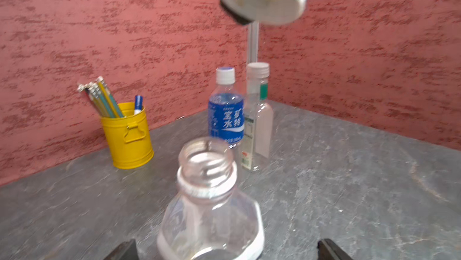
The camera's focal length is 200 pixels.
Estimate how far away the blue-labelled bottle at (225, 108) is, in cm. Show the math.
Physical size ≈ 5.7 cm
Edges: (208, 108), (243, 108)
Size in pixels = 243 - 208 = 35 px
Distance = focal length * physical size / size in pixels = 200 * 5.7 / 35 = 32.6 cm
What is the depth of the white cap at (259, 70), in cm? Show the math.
Physical size ≈ 4.0 cm
Edges: (246, 70), (269, 70)
Size in pixels = 269 - 246 = 23 px
Distance = focal length * physical size / size in pixels = 200 * 4.0 / 23 = 34.8 cm
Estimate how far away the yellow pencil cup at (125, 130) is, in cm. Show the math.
Physical size ≈ 14.7 cm
Edges: (120, 103), (133, 167)
Size in pixels = sqrt((133 - 120)^2 + (167 - 103)^2) = 65 px
Distance = focal length * physical size / size in pixels = 200 * 14.7 / 65 = 45.2 cm
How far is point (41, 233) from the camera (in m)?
0.32
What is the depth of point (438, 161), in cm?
45.7
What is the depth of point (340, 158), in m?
0.47
